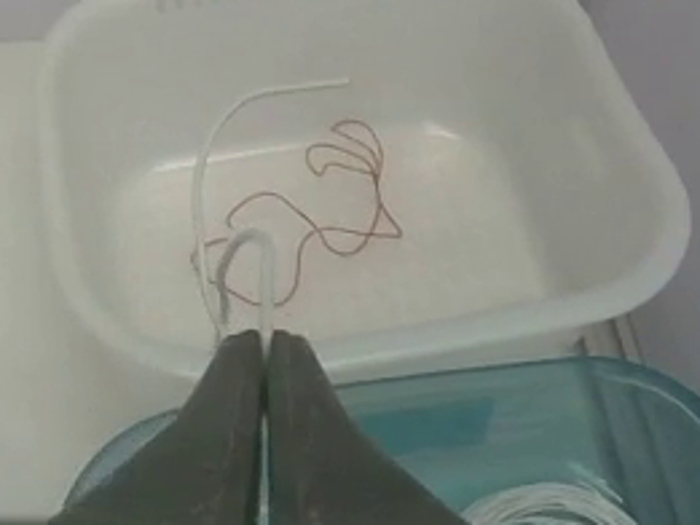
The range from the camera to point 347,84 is 31 in.
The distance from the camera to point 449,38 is 30 in.
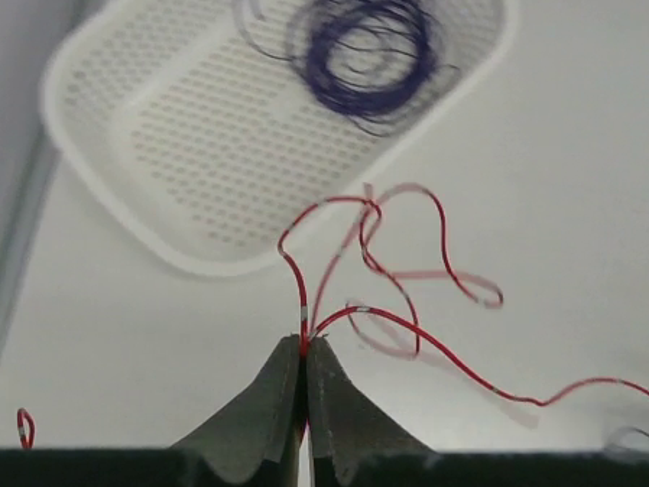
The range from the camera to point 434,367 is 18 in.
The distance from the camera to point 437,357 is 18 in.
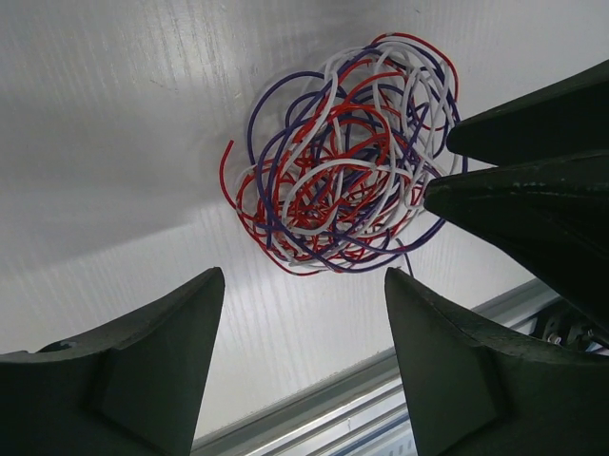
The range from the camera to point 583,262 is 3 in.
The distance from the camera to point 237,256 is 8 in.
